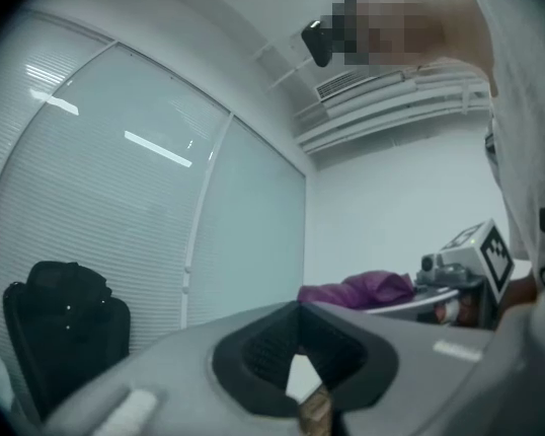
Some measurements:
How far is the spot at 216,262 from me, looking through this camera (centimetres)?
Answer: Close to 90.8 centimetres.
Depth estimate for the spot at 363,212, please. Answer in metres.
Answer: 1.454 metres from the camera.
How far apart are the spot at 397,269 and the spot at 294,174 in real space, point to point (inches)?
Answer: roughly 56.4 inches
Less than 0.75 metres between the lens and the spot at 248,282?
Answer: nope
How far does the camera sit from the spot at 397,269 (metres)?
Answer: The depth is 1.041 metres.
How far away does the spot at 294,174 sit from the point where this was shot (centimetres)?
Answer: Around 170.6 centimetres.
